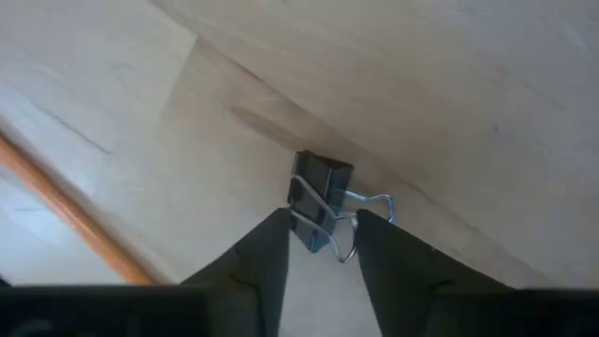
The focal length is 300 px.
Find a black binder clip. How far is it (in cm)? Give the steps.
Pixel: (321, 174)
Edge pixels: (327, 244), (351, 165)
Size in the image = sqrt((351 - 327)^2 + (244 - 165)^2) = 83 px
Real size ≈ 3.1 cm
Distance = focal length * real size / size in the image = 300 * 3.1 / 83 = 11.2 cm
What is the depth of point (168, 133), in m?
0.130
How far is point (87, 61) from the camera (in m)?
0.130
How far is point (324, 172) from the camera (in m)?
0.103
